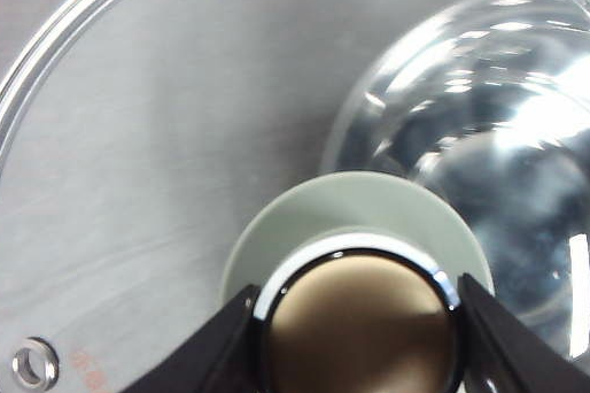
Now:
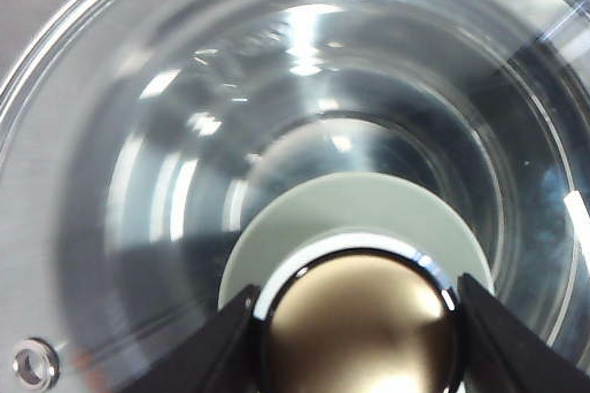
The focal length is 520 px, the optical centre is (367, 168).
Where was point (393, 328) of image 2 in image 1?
moved
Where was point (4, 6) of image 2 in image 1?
out of view
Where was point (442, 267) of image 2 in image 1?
moved
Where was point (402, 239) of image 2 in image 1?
moved
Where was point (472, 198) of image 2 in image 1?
out of view
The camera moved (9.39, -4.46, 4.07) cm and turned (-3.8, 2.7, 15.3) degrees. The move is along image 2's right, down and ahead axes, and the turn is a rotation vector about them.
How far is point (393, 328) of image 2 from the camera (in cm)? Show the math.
Match in image 1: it moved, so can't triangulate
Depth: about 9.8 cm
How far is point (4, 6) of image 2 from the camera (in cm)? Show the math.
Match in image 1: out of view, so can't triangulate
Depth: about 35.7 cm
